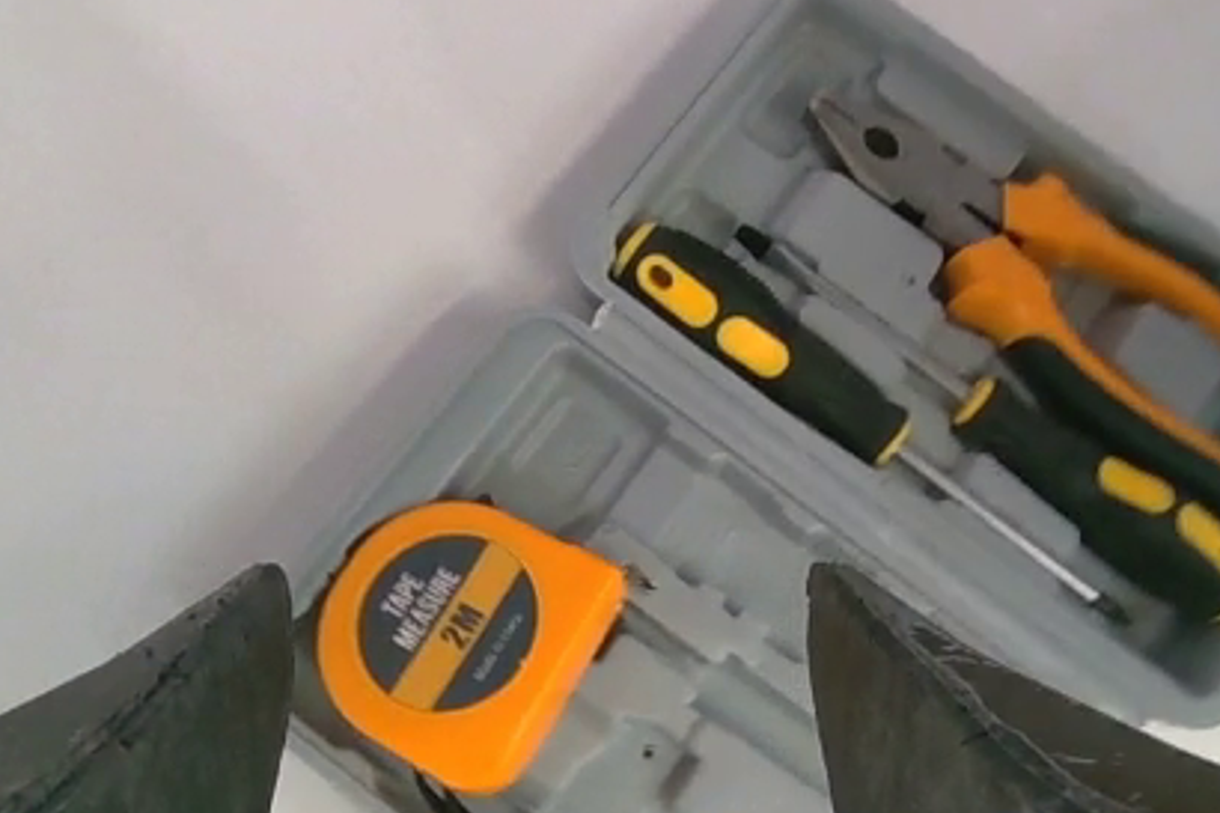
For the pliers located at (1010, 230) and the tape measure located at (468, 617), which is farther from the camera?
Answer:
pliers
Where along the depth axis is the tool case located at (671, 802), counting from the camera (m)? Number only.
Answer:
0.27
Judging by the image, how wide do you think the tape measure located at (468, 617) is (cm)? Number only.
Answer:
6
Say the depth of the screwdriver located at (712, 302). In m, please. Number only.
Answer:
0.28
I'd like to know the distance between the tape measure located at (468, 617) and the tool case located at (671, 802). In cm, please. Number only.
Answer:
7
